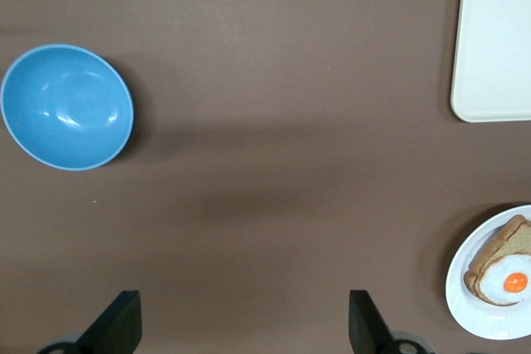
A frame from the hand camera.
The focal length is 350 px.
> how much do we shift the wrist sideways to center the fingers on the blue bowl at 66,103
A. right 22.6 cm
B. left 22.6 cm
B
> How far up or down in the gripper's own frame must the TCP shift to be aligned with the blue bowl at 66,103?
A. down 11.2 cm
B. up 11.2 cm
B
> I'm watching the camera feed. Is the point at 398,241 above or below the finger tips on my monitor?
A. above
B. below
A
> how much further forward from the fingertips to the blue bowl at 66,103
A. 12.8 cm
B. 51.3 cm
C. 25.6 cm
C
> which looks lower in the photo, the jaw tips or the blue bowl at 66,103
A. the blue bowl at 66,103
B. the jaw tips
B
